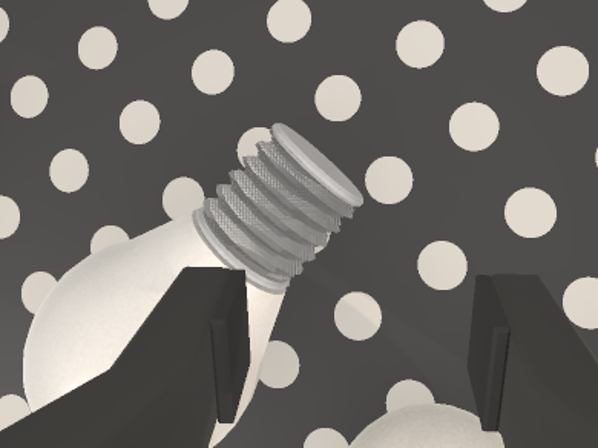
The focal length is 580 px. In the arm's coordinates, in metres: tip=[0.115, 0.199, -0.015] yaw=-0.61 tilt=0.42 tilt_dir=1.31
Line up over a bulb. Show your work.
Bulb: at (201, 237)
Where the gripper would land: (390, 273)
Gap right in the picture ≈ -0.034 m
Gap up in the picture ≈ 0.010 m
Picture right, in the arm's axes = (cos(yaw), sin(yaw)) = (cos(-0.61), sin(-0.61)) = (0.820, -0.573)
Picture up, in the arm's axes = (-sin(yaw), cos(yaw)) = (0.573, 0.820)
Move = gap right × picture right + gap up × picture up = -0.034 × (0.820, -0.573) + 0.010 × (0.573, 0.820) = (-0.022, 0.028) m
Goal = tip + move = (0.115, 0.199) + (-0.022, 0.028) = (0.093, 0.227) m
Length of the move = √((-0.022)² + 0.028²) = 0.036 m
Lined up to begin with (within 0.02 m)? 0.036 ≥ 0.02, so no
